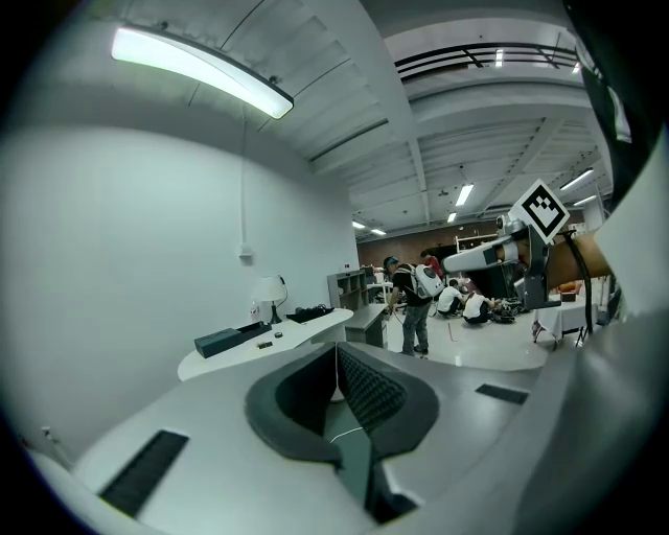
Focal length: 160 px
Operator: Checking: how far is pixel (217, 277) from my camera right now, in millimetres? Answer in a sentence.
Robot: The camera sees pixel (217, 277) at a depth of 929 mm.
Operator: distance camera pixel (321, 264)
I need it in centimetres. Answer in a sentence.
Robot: Seen from the camera, pixel (321, 264) lies at a depth of 186.8 cm.
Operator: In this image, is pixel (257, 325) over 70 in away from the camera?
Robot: No
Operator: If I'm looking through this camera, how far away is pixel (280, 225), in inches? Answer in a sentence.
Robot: In this image, the depth of pixel (280, 225) is roughly 55.7 in.
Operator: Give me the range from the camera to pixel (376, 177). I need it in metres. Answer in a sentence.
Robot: From the lens, pixel (376, 177) is about 2.502 m away.
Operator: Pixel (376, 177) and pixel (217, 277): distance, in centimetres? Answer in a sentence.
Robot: The 3D distance between pixel (376, 177) and pixel (217, 277) comes to 276.9 cm.
